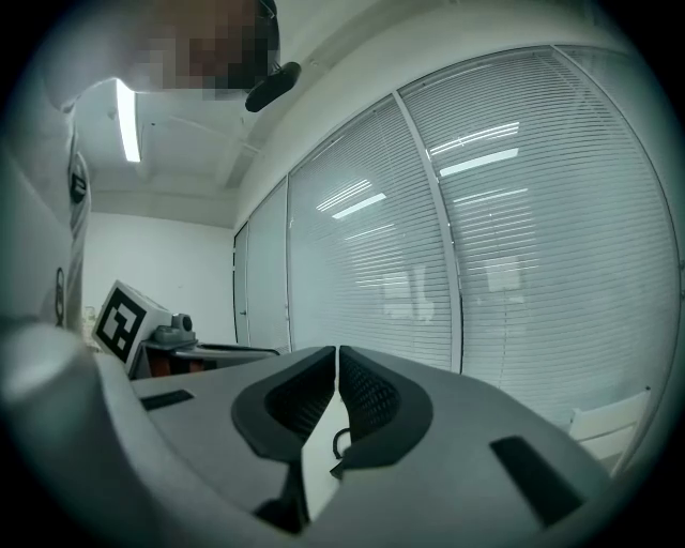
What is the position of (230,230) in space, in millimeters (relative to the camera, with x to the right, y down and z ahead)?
(-2228, -784, 2783)

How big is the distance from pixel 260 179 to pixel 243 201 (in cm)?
78.7

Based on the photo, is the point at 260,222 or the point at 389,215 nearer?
the point at 389,215

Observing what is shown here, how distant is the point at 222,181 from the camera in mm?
2567

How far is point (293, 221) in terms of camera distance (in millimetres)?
1247

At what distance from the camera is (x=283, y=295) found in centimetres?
127.8

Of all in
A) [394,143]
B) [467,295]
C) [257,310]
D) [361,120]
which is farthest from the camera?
[257,310]

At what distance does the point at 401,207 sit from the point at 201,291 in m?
3.217

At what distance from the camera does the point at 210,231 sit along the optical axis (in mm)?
2513

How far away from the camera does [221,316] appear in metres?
2.416

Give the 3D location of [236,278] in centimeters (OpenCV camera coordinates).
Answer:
(-188.5, 15.1, 254.2)

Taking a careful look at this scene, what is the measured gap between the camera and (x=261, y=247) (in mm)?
1674

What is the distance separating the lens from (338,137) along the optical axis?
0.961m

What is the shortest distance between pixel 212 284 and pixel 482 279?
134.82 inches

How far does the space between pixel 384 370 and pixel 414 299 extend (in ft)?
2.003

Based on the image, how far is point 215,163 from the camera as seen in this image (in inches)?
83.66

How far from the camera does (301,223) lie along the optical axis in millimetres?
1170

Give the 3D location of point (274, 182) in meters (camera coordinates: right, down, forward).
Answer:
(-0.751, -0.960, 1.566)

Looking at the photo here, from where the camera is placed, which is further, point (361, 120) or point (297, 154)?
point (297, 154)

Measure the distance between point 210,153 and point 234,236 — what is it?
1.572 meters

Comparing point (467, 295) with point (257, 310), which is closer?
point (467, 295)

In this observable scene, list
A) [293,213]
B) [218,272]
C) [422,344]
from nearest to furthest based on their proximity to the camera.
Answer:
[422,344] < [293,213] < [218,272]

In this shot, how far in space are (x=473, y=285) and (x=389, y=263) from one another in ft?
1.136
